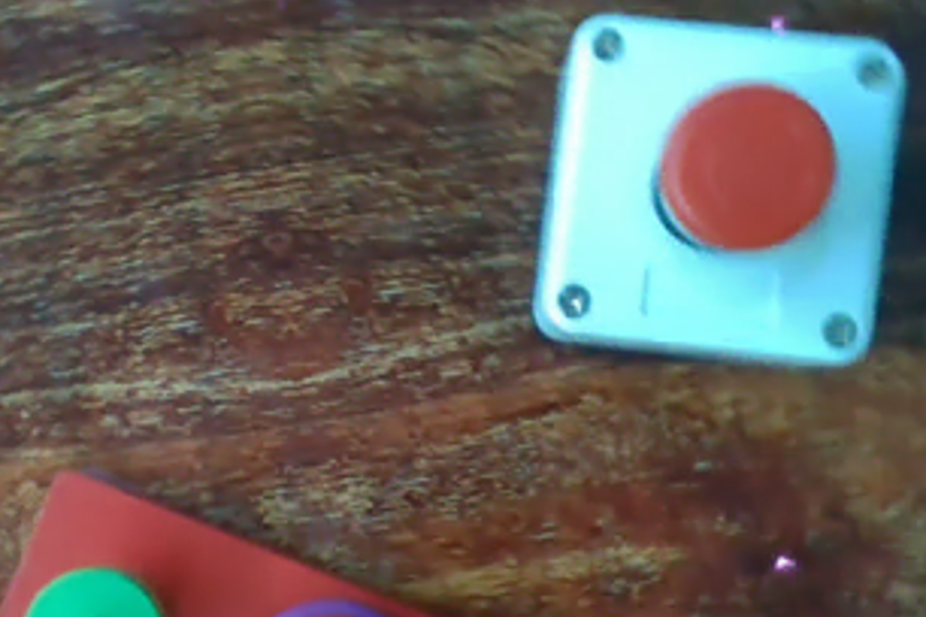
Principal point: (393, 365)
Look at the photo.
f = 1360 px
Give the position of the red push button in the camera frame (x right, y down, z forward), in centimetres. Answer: (6.3, -3.4, 26.7)
